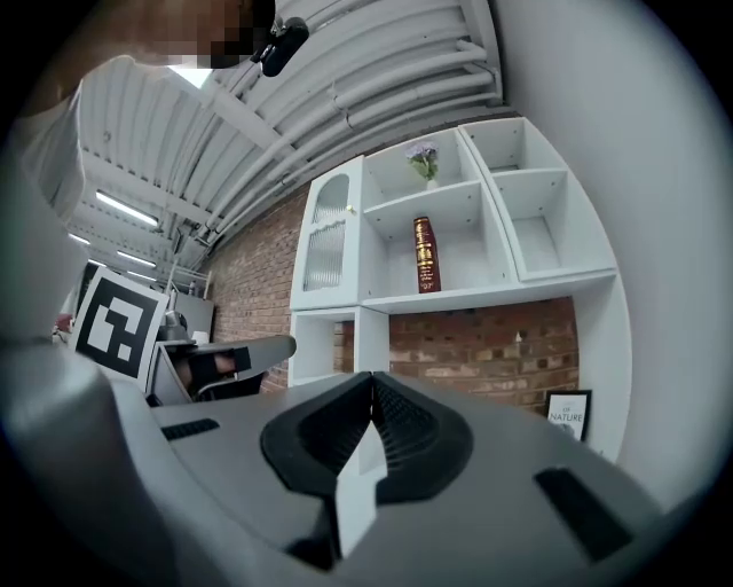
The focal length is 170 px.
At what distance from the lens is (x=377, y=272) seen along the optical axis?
0.620 meters

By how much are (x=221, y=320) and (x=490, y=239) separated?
8.464ft

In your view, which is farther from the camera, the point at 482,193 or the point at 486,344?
the point at 486,344

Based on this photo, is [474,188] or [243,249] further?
[243,249]

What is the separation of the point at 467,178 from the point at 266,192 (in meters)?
1.907

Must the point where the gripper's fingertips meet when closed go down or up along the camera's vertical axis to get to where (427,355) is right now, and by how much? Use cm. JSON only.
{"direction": "down", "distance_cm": 21.1}

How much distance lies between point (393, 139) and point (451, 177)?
0.765m

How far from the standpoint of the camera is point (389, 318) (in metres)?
0.755

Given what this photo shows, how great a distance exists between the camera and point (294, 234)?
130.5 cm

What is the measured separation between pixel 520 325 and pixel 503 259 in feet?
1.085

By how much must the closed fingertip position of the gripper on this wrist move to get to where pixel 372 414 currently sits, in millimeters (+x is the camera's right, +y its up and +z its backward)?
(9, -30, 6)

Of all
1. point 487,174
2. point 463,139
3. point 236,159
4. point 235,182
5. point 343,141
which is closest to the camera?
point 487,174

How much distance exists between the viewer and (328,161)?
1292 millimetres

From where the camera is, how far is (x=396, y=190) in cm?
79.4

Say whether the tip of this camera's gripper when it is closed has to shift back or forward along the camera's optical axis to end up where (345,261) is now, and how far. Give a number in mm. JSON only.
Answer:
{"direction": "forward", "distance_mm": 418}

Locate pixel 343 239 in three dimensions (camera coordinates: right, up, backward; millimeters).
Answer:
(-89, 171, -571)

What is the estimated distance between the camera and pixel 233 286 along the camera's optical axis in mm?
1741

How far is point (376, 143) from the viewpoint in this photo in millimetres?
1138

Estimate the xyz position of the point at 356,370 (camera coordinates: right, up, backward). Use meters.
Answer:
(-0.033, -0.215, -0.430)

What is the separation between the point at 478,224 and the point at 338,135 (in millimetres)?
1229

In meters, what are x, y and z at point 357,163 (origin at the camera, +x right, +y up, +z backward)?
(-0.048, 0.534, -0.638)

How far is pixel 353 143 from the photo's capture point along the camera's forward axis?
110.7 cm

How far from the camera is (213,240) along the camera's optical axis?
224.6cm

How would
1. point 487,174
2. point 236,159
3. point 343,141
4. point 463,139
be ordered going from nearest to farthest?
point 487,174 → point 463,139 → point 343,141 → point 236,159

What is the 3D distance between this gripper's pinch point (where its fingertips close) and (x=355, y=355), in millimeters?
363

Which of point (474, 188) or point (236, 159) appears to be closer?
point (474, 188)

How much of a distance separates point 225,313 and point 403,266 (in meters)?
2.147
